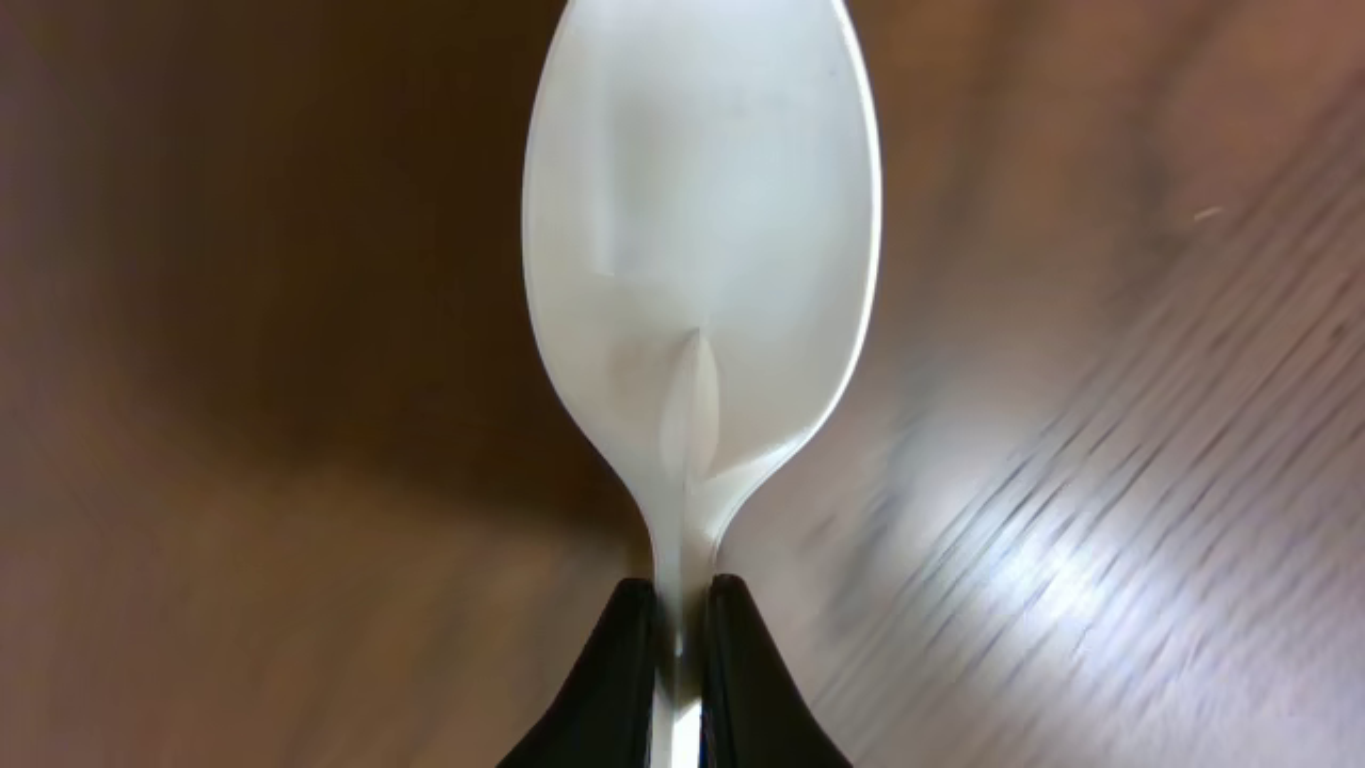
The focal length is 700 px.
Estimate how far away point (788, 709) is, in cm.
6.2
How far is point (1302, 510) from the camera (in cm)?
10.0
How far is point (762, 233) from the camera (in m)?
0.080
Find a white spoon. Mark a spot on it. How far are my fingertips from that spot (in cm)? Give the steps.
Where the fingertips would meet: at (674, 635), depth ≈ 9.5 cm
White spoon: at (704, 199), depth ≈ 7.9 cm
Ahead = object depth − fingertip depth = 7.9 − 9.5 = -1.6 cm
Right of the fingertips ≈ 0.3 cm
Down from the fingertips ≈ -5.6 cm
Straight-line distance = √(ahead² + right² + down²) = √((-1.6)² + 0.3² + (-5.6)²) = 5.8 cm
